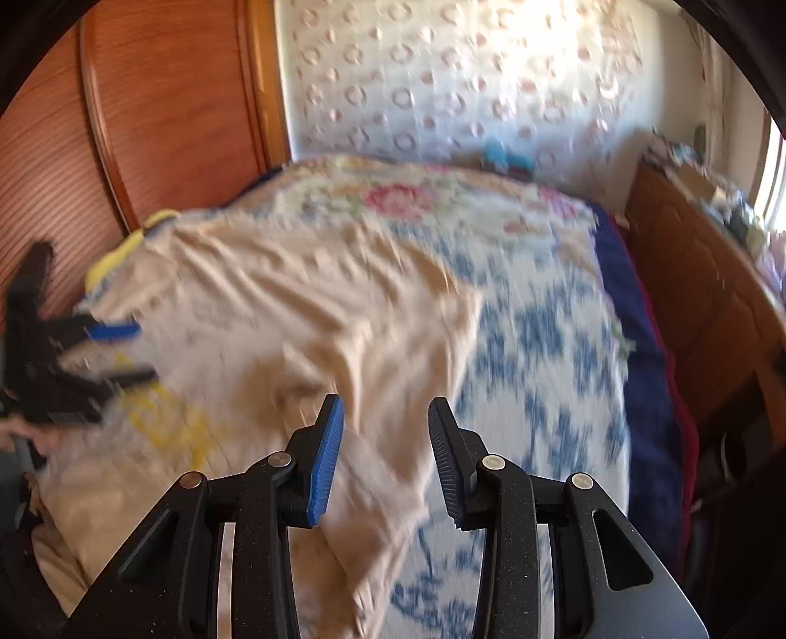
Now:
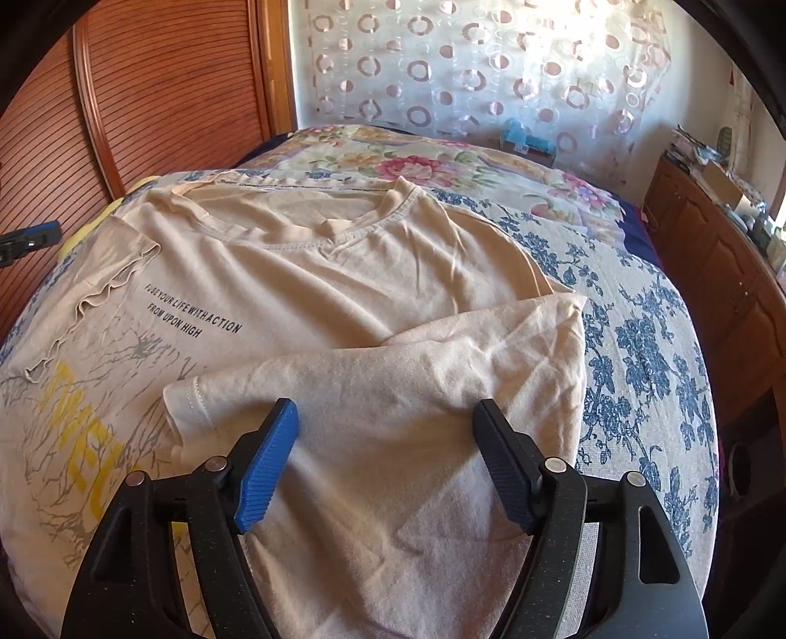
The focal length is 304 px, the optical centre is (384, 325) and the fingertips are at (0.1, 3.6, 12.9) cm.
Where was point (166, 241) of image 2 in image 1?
[197, 267]
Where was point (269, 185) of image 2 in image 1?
[272, 229]
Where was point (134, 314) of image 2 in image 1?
[182, 320]
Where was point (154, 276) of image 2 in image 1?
[192, 293]
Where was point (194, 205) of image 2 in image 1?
[216, 242]
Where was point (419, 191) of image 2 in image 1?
[376, 233]
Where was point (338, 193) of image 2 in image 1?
[321, 236]
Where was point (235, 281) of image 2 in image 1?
[254, 296]
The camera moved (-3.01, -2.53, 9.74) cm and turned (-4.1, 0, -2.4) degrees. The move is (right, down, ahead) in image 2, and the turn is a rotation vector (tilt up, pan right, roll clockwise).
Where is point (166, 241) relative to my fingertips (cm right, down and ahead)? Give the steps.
Match in image 1: (197, 267)
Lens distortion: too large to triangulate
Estimated depth ≈ 20.0 cm
Right of the camera ≈ -18.4 cm
Down from the camera ≈ -7.1 cm
From the fingertips = (right, down, depth) - fingertips = (-18.4, -7.1, 20.0) - (0.1, 3.6, 12.9) = (-18.5, -10.7, 7.1) cm
Between the fingers? no
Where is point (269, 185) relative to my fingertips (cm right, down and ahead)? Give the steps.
Match in image 1: (272, 229)
Lens distortion: too large to triangulate
Estimated depth ≈ 25.5 cm
Right of the camera ≈ -11.1 cm
Down from the camera ≈ -13.6 cm
From the fingertips = (right, down, depth) - fingertips = (-11.1, -13.6, 25.5) - (0.1, 3.6, 12.9) = (-11.2, -17.2, 12.6) cm
Between the fingers? no
